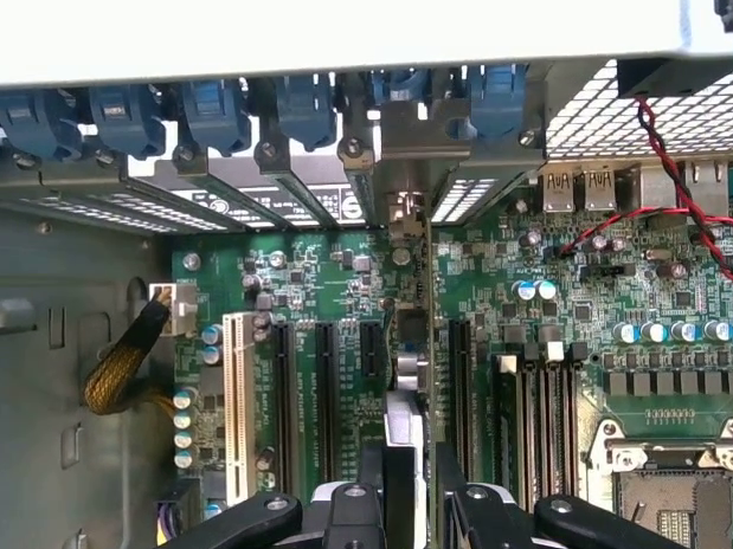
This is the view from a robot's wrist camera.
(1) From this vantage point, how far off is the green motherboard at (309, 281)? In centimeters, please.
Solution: It's about 22.2 cm away.
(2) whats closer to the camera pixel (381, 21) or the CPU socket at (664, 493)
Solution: Pixel (381, 21), it seems.
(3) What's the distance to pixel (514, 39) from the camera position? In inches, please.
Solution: Somewhere near 2.7 in.
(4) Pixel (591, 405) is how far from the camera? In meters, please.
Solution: It's roughly 0.213 m from the lens.
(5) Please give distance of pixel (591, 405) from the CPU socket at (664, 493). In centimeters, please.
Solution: Around 5.1 cm, point to point.
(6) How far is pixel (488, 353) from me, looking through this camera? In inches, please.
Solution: Maybe 8.5 in.
